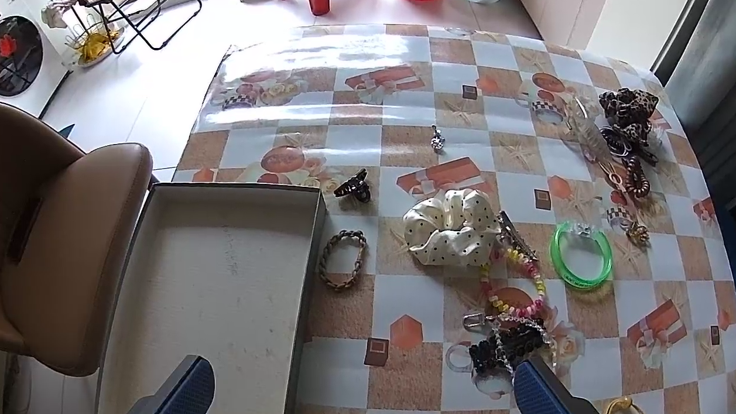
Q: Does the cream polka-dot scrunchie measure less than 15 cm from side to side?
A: yep
